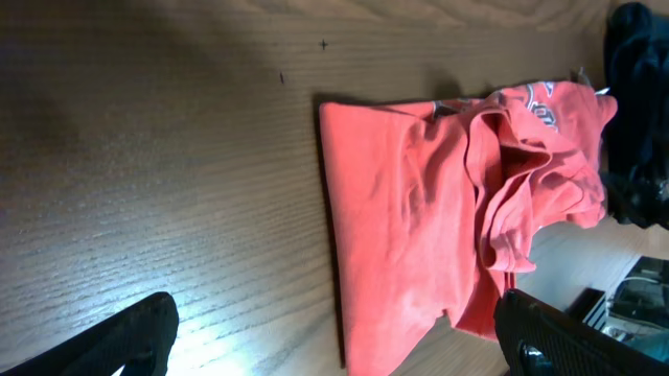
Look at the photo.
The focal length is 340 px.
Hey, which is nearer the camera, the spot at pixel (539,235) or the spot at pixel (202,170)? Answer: The spot at pixel (202,170).
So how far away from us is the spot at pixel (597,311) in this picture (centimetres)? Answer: 50.2cm.
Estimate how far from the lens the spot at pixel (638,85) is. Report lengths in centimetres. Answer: 48.1cm.
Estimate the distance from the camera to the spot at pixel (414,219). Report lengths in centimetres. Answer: 22.8cm.
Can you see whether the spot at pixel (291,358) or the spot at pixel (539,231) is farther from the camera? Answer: The spot at pixel (539,231).
